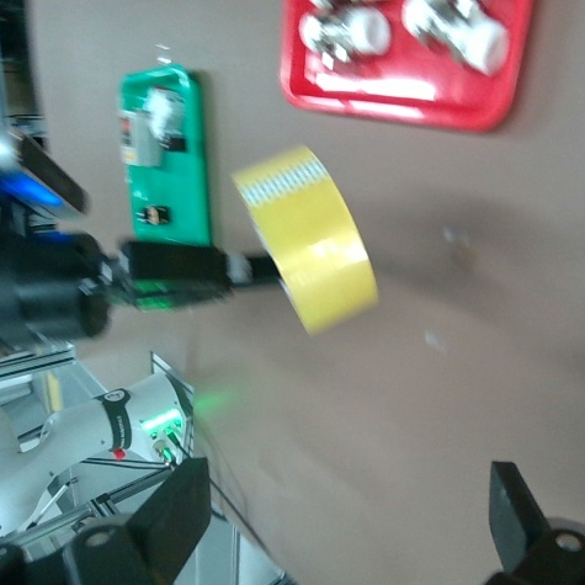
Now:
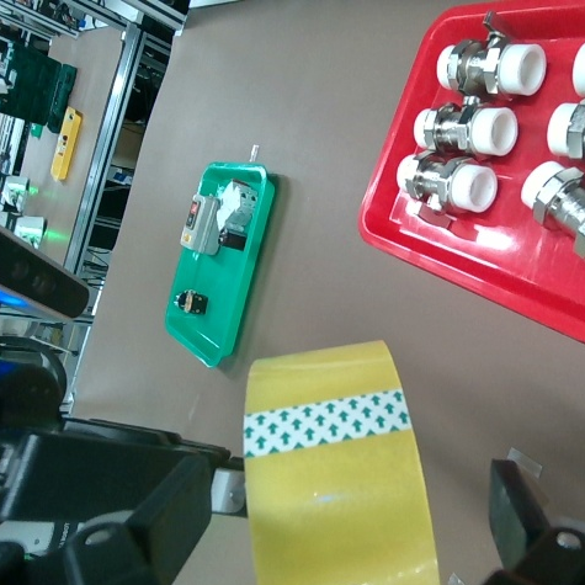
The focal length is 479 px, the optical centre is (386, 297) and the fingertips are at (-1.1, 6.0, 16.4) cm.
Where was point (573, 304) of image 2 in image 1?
[461, 105]
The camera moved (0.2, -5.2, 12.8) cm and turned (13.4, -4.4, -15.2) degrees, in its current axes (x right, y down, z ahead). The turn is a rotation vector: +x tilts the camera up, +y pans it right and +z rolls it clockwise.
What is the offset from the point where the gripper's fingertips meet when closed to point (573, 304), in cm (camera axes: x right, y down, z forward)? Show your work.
Same point in image 1: (461, 105)
Lens distortion: small
Corrected for the turn = (461, 105) rotated by (-13.4, 4.4, 15.2) degrees = (525, 252)
Parallax in y = 252 - 304 = -52 px
Pixels from centre = 252 - 297 = -45 px
Depth = (focal length × move down - pixels from centre × move ahead) / parallax = (479 × (-5.2) - (-45) × 12.8) / (-52) = (-2490.8 - (-576)) / (-52) = -1914.8 / (-52) = 36.8 cm
Right of the camera = (x - centre x) × depth / focal length = (573 - 386) × 36.8 / 479 = 14.4 cm
Down from the camera = (y - centre y) × depth / focal length = (304 - 297) × 36.8 / 479 = 0.5 cm
From the fingertips = (right, down, depth) - fingertips = (14.4, 0.5, 36.8) - (-1.1, 6.0, 16.4) = (15.5, -5.5, 20.4) cm
Between the fingers? no
